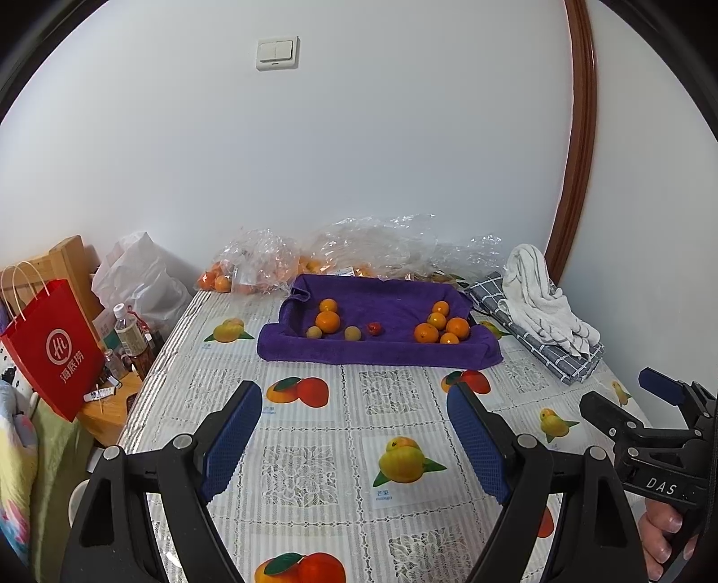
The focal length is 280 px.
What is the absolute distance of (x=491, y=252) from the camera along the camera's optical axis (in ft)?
1.854

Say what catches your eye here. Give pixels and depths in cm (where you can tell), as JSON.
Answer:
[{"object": "purple towel", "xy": [382, 354], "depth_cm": 39.9}, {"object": "red paper bag", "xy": [49, 350]}]

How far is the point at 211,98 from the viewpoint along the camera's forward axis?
41.7 centimetres

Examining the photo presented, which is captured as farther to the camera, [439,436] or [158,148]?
[158,148]

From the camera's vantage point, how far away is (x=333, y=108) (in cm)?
47.4

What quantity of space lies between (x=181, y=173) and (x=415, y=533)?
31.06 inches

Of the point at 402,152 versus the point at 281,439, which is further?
the point at 402,152

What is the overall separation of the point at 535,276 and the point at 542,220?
0.973 feet

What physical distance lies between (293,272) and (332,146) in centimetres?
29.1

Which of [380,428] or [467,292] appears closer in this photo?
[380,428]

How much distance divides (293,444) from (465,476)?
202mm

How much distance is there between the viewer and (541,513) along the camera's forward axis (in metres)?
0.043

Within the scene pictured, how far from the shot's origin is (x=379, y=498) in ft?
0.781

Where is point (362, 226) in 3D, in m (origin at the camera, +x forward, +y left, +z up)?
(0.600, -0.013, 0.189)

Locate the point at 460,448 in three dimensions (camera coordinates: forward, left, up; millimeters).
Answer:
(292, -127, -169)

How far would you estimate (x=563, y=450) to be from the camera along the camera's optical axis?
0.269 meters

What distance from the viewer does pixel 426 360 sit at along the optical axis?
1.340ft

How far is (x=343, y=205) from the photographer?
23.58 inches
